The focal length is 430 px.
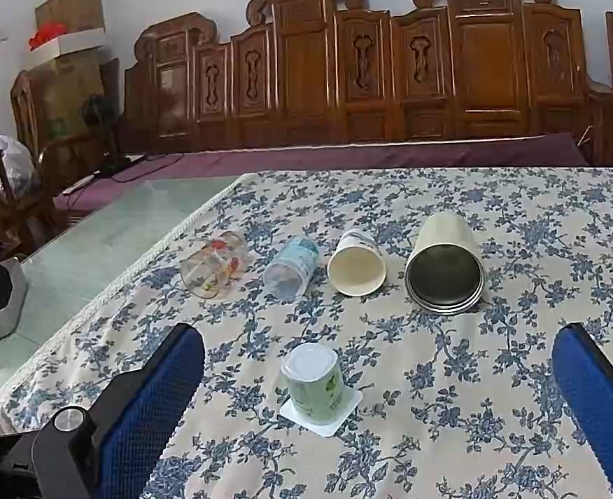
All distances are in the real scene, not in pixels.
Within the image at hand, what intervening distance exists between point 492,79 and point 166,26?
151.0cm

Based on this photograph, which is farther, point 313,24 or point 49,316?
point 313,24

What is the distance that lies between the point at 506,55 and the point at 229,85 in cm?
114.4

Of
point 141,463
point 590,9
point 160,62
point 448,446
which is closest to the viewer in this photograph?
point 141,463

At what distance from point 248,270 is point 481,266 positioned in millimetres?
351

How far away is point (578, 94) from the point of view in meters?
1.186

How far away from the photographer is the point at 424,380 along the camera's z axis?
15.62 inches

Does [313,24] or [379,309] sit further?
[313,24]

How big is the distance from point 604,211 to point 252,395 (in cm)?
60.6

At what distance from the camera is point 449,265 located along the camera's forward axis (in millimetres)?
472

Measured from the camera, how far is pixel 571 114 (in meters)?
1.215

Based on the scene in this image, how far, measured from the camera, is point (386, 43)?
4.704 feet

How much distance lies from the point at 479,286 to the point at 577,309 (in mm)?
122

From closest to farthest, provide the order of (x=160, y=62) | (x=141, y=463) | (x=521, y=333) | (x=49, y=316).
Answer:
(x=141, y=463)
(x=521, y=333)
(x=49, y=316)
(x=160, y=62)

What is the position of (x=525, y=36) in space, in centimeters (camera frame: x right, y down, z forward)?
(73.5, -73.2, 121.2)

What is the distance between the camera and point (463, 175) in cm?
82.5

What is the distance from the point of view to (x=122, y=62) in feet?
6.759

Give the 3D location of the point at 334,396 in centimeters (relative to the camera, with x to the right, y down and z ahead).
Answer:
(2.1, 13.1, 36.9)

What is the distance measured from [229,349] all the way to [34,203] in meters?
1.737

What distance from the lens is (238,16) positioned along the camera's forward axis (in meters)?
1.683

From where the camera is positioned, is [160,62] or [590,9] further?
[160,62]

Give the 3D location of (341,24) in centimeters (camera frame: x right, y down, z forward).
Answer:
(11.2, -84.9, 148.1)

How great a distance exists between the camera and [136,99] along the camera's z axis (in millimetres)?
2011
